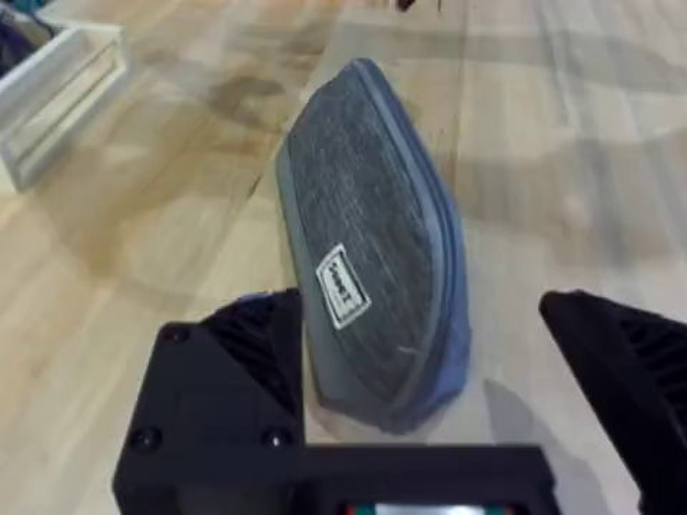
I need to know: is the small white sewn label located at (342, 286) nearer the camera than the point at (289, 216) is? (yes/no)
yes

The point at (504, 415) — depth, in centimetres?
25.3 cm

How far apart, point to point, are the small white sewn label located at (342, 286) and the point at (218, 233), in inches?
4.6 in

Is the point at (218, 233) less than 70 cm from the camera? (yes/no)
yes

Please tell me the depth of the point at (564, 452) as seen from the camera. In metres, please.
0.243 m

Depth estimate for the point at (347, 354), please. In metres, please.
0.229 m

